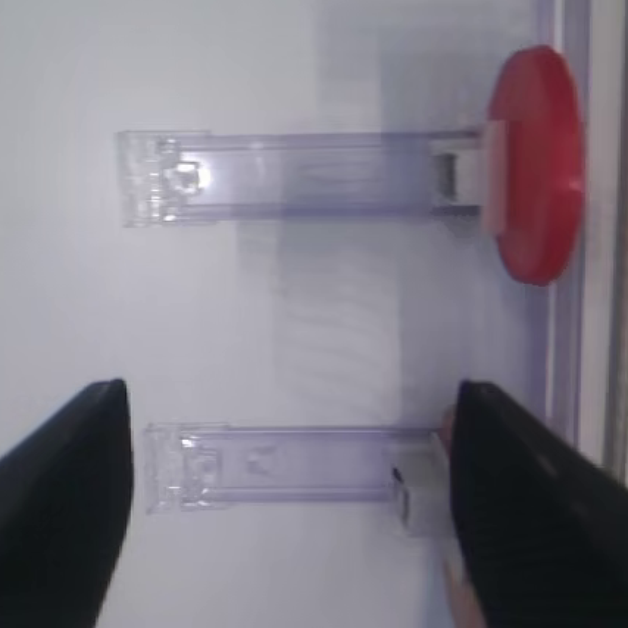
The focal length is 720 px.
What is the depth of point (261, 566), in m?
0.33
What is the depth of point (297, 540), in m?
0.33
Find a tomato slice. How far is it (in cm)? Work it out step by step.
Position in the image: (537, 165)
Edges: (530, 284), (539, 46)
Size in the image = √((539 − 530)² + (284 − 46)²) = 238 px
True size ≈ 7.8 cm
Distance = focal length × true size ÷ size in the image = 720 × 7.8 ÷ 238 = 23.6 cm
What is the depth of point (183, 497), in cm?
32.2
